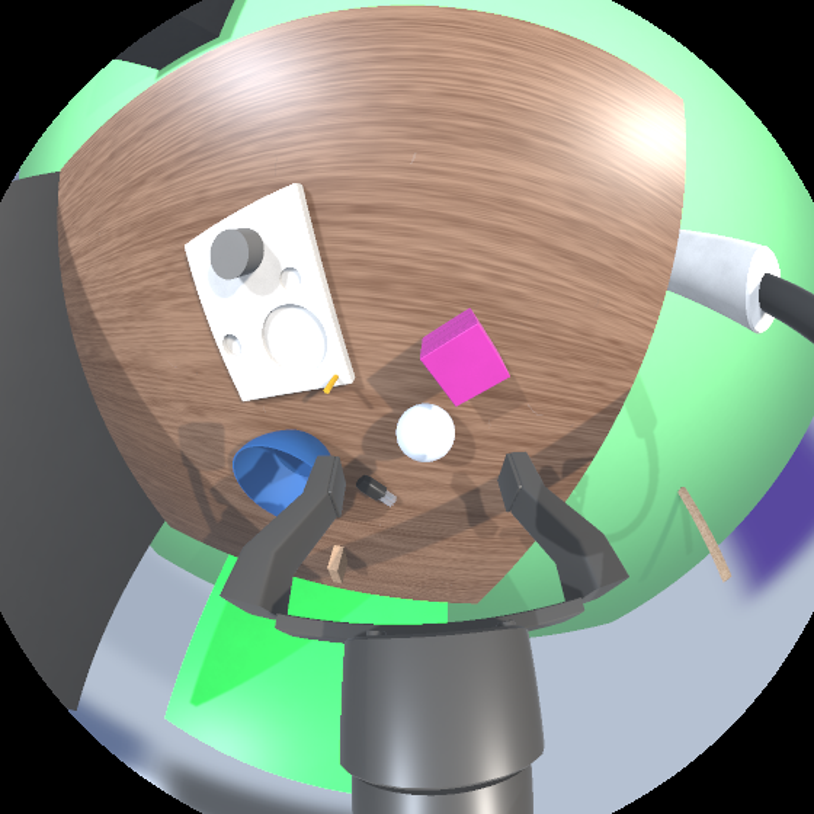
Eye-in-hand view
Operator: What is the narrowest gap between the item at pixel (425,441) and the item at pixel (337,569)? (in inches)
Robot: 9.2
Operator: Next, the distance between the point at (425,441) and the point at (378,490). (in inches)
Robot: 4.1
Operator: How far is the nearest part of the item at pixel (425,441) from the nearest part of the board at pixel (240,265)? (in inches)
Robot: 1.7
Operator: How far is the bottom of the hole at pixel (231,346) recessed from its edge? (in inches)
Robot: 0.3
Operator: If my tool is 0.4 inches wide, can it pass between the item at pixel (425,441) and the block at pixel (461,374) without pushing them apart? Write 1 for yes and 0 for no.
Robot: 1
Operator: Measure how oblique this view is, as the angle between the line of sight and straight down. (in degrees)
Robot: 33
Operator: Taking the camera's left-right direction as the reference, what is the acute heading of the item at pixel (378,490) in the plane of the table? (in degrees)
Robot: 43
